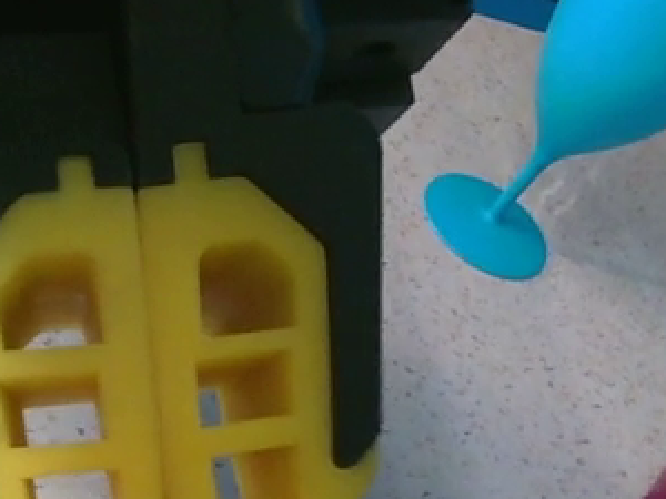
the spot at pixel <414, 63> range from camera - 132 millimetres
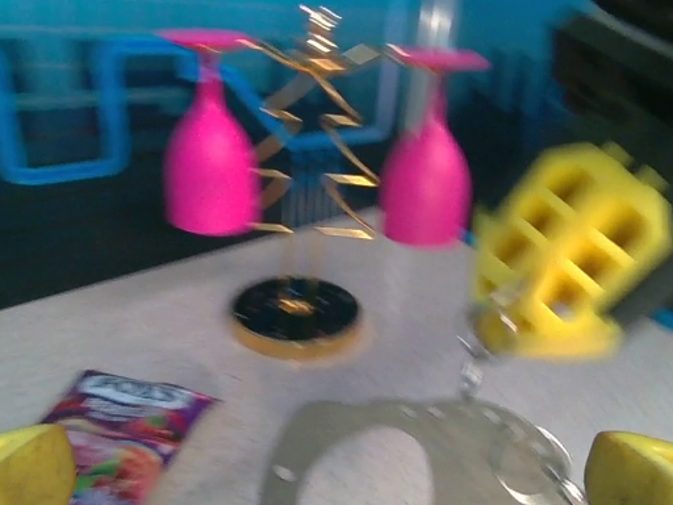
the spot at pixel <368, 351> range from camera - 566 millimetres
